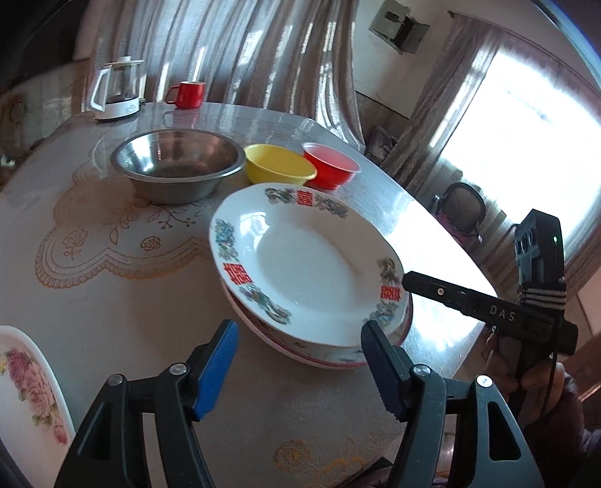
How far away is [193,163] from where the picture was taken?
286 mm

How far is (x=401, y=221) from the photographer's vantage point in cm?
43.7

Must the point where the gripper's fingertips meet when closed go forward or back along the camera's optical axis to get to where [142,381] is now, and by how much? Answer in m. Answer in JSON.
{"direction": "back", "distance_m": 0.067}

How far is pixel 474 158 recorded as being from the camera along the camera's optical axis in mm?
1627

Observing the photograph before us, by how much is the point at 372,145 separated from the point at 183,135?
267.7 cm

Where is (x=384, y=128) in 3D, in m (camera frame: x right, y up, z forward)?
(1.065, 1.676, 2.411)

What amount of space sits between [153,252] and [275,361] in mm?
152

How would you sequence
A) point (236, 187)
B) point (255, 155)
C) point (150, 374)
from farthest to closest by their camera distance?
point (255, 155) → point (236, 187) → point (150, 374)

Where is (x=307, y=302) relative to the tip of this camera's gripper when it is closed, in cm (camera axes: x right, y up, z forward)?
(0.7, 0.0, 6.8)

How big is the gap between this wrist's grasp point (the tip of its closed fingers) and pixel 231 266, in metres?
0.068

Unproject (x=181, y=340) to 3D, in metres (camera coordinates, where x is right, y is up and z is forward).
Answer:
(-0.089, -0.059, 0.151)

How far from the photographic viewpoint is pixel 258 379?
15.4cm

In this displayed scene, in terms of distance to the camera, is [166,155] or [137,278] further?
[166,155]

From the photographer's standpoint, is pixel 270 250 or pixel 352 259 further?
pixel 352 259

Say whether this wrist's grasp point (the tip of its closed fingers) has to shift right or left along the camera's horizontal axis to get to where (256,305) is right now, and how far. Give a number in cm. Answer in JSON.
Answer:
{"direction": "left", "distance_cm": 2.8}

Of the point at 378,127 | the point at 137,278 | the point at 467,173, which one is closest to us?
the point at 137,278

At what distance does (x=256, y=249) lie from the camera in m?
0.216

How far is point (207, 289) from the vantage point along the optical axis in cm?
18.9

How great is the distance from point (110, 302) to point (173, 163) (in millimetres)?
218

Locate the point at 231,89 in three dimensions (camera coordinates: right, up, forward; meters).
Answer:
(-0.521, 1.334, 1.353)

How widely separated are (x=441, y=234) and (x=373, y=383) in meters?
0.470

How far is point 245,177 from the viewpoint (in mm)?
337

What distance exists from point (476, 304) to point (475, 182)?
2403mm

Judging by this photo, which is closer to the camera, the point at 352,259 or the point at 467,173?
the point at 352,259

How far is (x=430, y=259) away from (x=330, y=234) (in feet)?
0.785

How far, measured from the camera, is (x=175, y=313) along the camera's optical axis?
16.3cm

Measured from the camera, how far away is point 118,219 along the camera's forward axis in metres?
0.197
